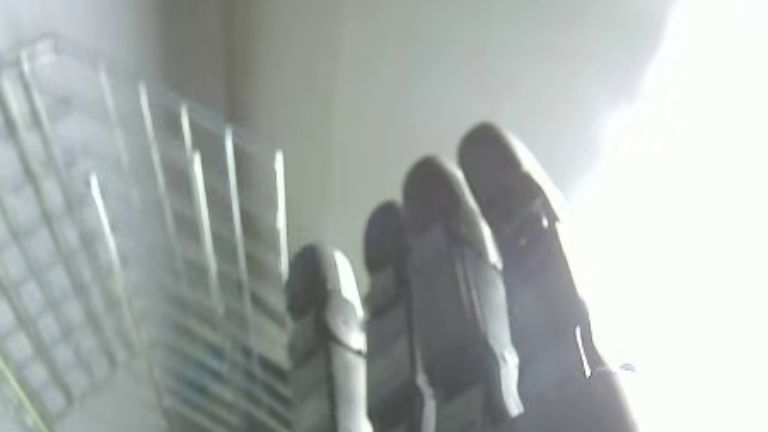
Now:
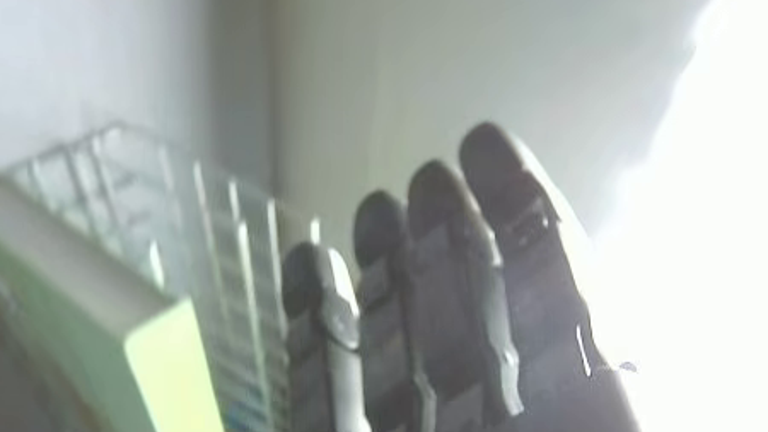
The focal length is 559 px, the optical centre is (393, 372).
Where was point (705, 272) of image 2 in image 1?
[686, 224]
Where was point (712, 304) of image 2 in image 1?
[690, 258]
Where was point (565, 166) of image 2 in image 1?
[549, 105]
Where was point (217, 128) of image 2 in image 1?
[166, 50]
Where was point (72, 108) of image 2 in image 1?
out of view
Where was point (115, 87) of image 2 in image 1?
out of view
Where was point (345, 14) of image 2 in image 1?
out of view
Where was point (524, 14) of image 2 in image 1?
out of view
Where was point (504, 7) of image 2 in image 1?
out of view
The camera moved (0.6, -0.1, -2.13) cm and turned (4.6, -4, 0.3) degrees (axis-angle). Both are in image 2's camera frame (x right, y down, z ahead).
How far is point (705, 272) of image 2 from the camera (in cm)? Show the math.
In image 1: (686, 224)
Lens distortion: small
With the camera's turn undone = (686, 224) rotated by (-4.6, 4, -0.3) degrees = (731, 265)
Parallax in x = 731 - 705 = 26 px
Pixels from centre = 731 - 393 = 338 px
Depth = (focal length · move right - pixels from centre · move ahead) / parallax = (559 · 0.6 - 338 · (-2.13)) / 26 = (335.4 - (-719.94)) / 26 = 1055.34 / 26 = 40.6 cm
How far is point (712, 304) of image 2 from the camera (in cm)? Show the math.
In image 1: (690, 258)
Lens distortion: small
With the camera's turn undone = (690, 258) rotated by (-4.6, 4, -0.3) degrees = (737, 299)
Parallax in x = 737 - 712 = 25 px
Pixels from centre = 737 - 393 = 344 px
Depth = (focal length · move right - pixels from centre · move ahead) / parallax = (559 · 0.6 - 344 · (-2.13)) / 25 = (335.4 - (-732.72)) / 25 = 1068.12 / 25 = 42.7 cm
